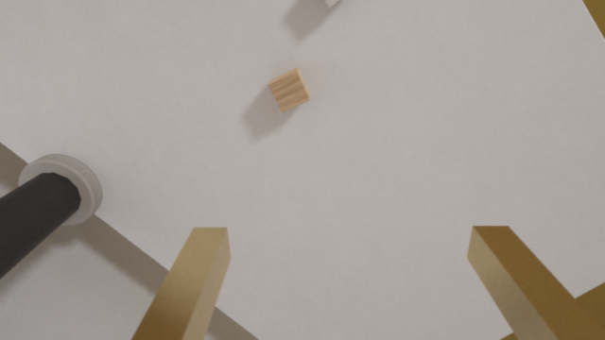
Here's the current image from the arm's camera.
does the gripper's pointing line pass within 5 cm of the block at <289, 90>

yes

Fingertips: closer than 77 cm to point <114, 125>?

yes

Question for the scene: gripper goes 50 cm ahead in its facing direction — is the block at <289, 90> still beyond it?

no

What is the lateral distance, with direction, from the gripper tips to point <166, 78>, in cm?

For point <166, 78>: 17.0 cm to the left.

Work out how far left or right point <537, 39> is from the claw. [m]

Should be 0.218 m to the right.

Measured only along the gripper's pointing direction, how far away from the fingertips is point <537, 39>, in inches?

Around 12.1 in forward.

